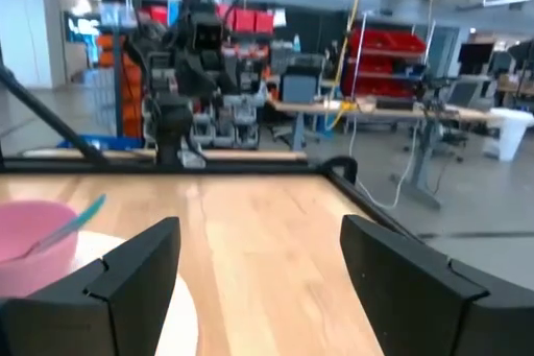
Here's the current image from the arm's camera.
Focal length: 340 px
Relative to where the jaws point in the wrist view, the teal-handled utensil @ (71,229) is 0.135m down.
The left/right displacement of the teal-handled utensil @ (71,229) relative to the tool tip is 0.182m left.
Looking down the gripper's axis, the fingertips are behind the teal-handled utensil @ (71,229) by 0.228m.
